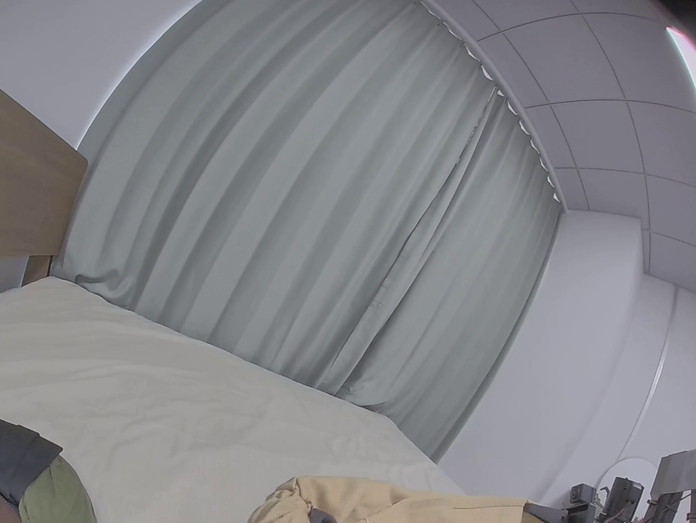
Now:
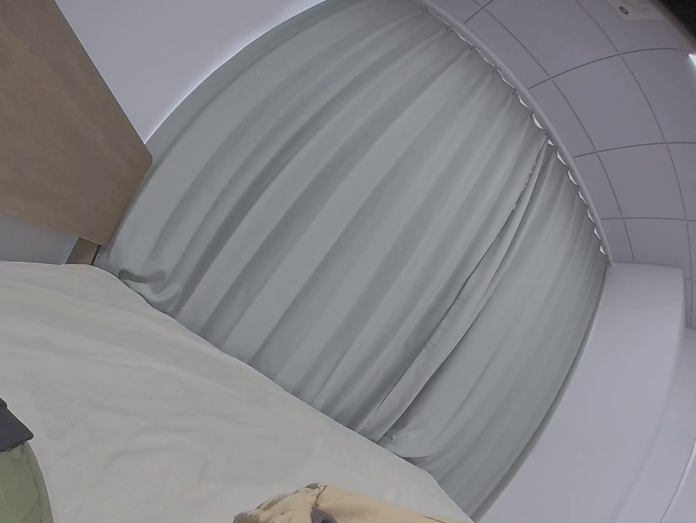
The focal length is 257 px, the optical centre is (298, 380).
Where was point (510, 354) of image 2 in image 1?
[457, 303]
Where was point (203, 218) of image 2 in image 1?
[145, 213]
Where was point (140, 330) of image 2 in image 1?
[106, 335]
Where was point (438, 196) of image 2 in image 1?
[375, 158]
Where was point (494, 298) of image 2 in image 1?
[438, 252]
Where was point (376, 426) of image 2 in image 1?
[332, 381]
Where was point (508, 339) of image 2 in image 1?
[454, 289]
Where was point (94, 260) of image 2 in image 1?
[49, 271]
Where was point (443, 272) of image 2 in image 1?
[384, 233]
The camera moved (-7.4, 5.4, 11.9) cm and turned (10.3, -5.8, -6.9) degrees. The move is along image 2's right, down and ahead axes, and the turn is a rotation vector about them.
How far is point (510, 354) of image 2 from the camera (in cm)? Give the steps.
Same point in image 1: (457, 303)
Lens distortion: too large to triangulate
Depth by eye ≈ 125.2 cm
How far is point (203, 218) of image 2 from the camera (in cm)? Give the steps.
Same point in image 1: (145, 213)
Lens distortion: too large to triangulate
Depth by eye ≈ 83.1 cm
